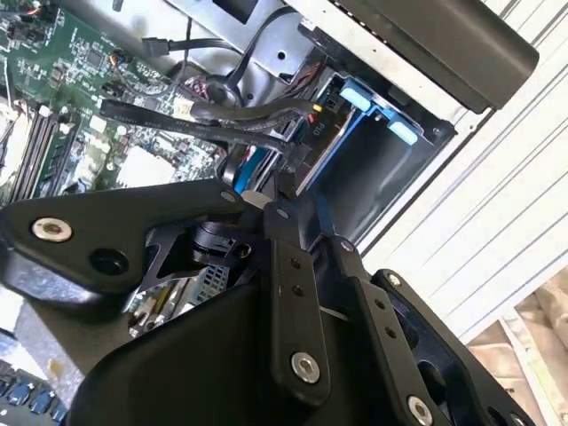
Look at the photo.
Range to the spot at (524, 65), in millimeters? Just the number.
158

Kindly provide the distance between the spot at (165, 199) and the spot at (237, 193). Use millimeters. Just the number.
27

Which one is closer to the lens, the spot at (70, 311) or the spot at (505, 257), in this image?
spot at (70, 311)

